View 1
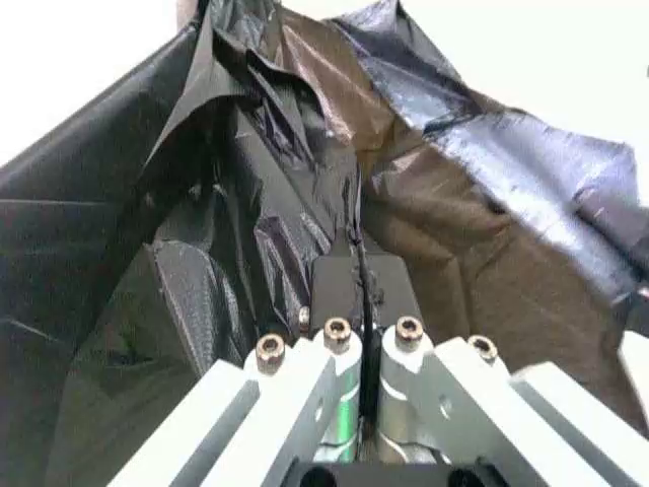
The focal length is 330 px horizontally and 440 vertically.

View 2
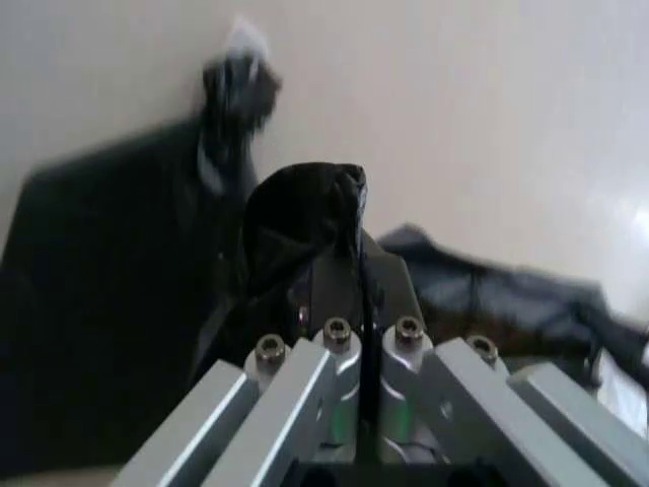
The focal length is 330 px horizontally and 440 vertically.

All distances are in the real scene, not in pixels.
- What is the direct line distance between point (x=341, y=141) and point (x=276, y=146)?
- The segment joining point (x=341, y=141) and point (x=276, y=146) has a length of 0.11m.
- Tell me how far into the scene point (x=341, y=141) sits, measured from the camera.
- From where the picture was taken, point (x=341, y=141) is about 0.52m away.
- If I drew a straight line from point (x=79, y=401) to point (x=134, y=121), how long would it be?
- The vector from point (x=79, y=401) to point (x=134, y=121) has a length of 0.25m.
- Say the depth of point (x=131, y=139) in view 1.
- The picture puts point (x=131, y=139) in view 1 at a depth of 0.25m.
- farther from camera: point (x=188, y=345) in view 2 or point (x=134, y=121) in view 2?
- When point (x=188, y=345) in view 2 and point (x=134, y=121) in view 2 are compared by camera distance, the farther is point (x=188, y=345) in view 2.
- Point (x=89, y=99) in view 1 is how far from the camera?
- From where the picture was taken, point (x=89, y=99) in view 1 is about 0.24m away.
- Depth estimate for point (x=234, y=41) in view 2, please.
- Relative to the camera, point (x=234, y=41) in view 2 sits at a depth of 0.39m.
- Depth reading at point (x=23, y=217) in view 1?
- The depth at point (x=23, y=217) in view 1 is 0.21m.
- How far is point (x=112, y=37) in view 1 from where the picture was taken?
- The camera sees point (x=112, y=37) in view 1 at a depth of 0.24m.
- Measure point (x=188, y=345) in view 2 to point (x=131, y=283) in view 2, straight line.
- The actual distance between point (x=188, y=345) in view 2 and point (x=131, y=283) in view 2 is close to 0.10m.
